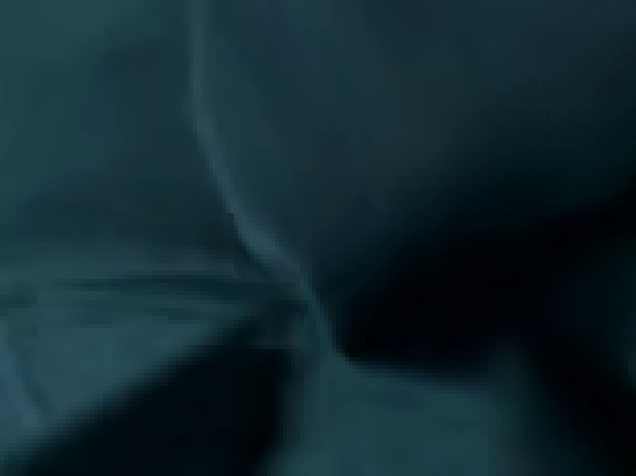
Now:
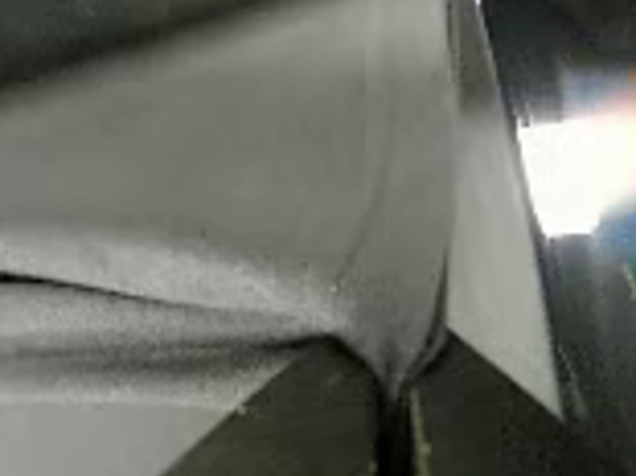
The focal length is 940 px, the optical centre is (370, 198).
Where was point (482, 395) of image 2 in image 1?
on the gripper
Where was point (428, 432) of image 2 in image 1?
on the gripper
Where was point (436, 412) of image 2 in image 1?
on the gripper
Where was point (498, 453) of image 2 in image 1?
on the gripper
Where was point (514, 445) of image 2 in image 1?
on the gripper
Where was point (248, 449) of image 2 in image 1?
on the gripper
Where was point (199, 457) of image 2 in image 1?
on the gripper
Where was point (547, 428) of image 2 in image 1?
on the gripper
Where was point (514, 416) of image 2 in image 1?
on the gripper
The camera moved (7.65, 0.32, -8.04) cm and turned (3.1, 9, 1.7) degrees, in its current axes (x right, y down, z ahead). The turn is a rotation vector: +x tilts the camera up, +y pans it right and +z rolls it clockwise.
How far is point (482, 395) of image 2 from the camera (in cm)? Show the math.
Match in image 1: it moves with the camera, so can't triangulate
Depth ≈ 12.2 cm
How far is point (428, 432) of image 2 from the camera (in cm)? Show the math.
Match in image 1: it moves with the camera, so can't triangulate
Depth ≈ 12.3 cm
